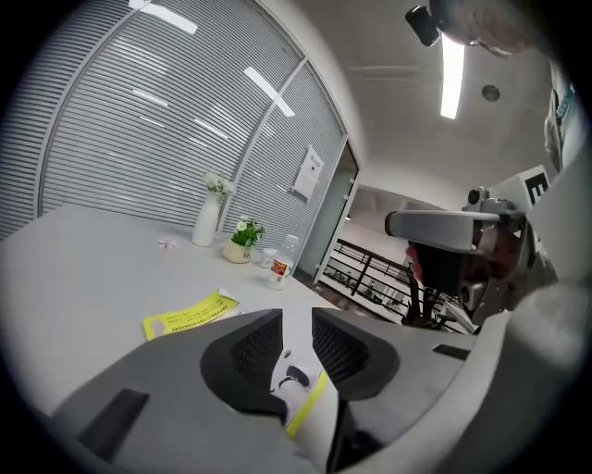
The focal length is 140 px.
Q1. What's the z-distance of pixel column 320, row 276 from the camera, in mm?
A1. 2586 millimetres

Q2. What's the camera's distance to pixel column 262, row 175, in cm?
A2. 100.6 centimetres

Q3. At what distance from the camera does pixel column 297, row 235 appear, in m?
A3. 1.664 metres

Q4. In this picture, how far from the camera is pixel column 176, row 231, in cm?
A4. 55.3 centimetres

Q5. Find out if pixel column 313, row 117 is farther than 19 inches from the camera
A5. yes

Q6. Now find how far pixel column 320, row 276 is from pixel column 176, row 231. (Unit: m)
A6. 2.408 metres

